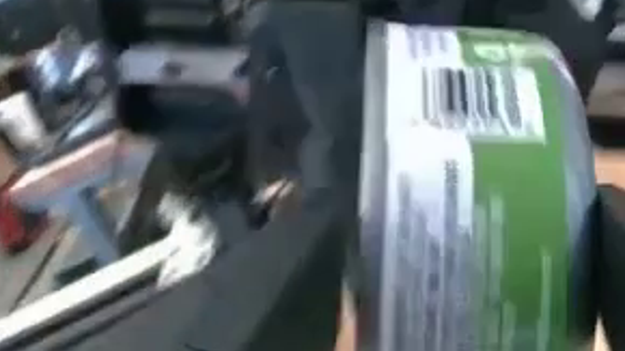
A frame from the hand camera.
Q: Is the surface at column 130, row 113 more in the foreground than the surface at column 18, row 117?
A: Yes
Q: From where this photo was taken, how far away is the surface at column 5, row 214?
A: 190.0 inches
Q: The surface at column 621, row 302 and the surface at column 18, row 345: which one is nearer to the camera?
A: The surface at column 621, row 302
Q: Please give distance of the surface at column 5, row 214 from the surface at column 606, row 113.
A: 198.8 inches
